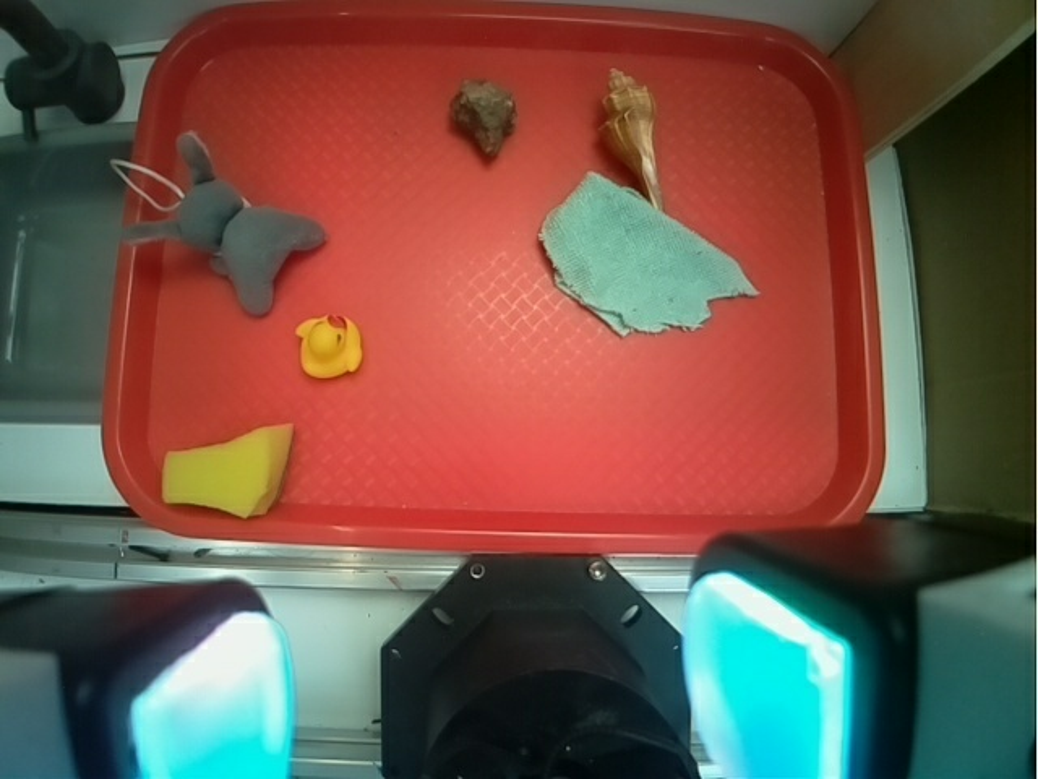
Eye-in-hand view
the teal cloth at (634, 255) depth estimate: 11.1 in
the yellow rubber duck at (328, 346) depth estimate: 10.3 in
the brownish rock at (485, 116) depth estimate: 10.6 in
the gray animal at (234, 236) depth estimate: 10.0 in
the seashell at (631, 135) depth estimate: 11.0 in
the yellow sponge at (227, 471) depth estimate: 9.8 in
